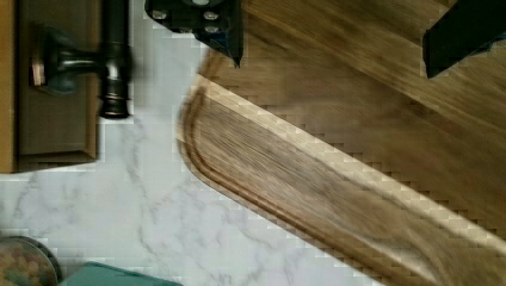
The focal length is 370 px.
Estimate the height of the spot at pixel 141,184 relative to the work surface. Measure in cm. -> 0.0 centimeters
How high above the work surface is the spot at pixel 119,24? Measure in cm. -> 8.0 centimeters
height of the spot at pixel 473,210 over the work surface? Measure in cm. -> 1.7 centimeters
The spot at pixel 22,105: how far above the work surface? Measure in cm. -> 11.2 centimeters
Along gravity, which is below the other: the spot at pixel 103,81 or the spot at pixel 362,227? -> the spot at pixel 362,227
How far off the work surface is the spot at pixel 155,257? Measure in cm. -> 0.0 centimeters
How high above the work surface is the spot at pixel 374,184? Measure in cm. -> 1.6 centimeters
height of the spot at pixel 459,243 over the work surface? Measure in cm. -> 1.6 centimeters
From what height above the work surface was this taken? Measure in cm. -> 35.9 centimeters
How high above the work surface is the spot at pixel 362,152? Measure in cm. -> 1.5 centimeters
